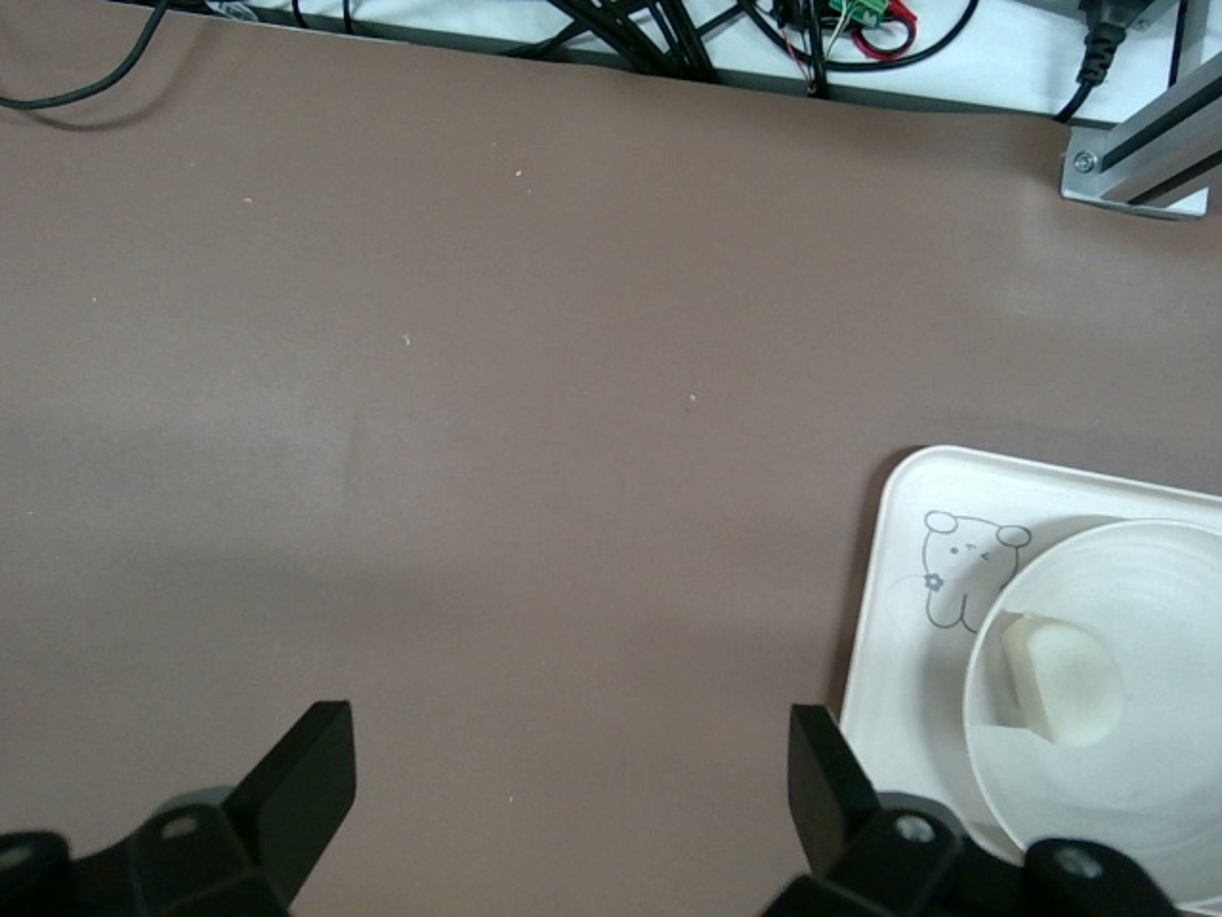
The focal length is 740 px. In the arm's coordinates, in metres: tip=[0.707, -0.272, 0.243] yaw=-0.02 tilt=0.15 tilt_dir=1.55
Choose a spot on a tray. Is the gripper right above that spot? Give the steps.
Tray: at (969, 516)
Spot straight below the gripper: (599, 608)
Gap right in the image: about 0.203 m
Gap up in the image: about 0.047 m
Image right, in the arm's axes = (cos(yaw), sin(yaw)) = (cos(-0.02), sin(-0.02)) = (1.000, -0.020)
Image up, in the arm's axes = (-sin(yaw), cos(yaw)) = (0.020, 1.000)
Move = gap right * image right + gap up * image up = 0.203 * (1.000, -0.020) + 0.047 * (0.020, 1.000) = (0.204, 0.043) m
Target = tip + move = (0.707, -0.272) + (0.204, 0.043) = (0.911, -0.229) m
Distance to move = sqrt(0.204^2 + 0.043^2) = 0.208 m
Lined up (within 0.02 m)? 0.208 >= 0.02, so no
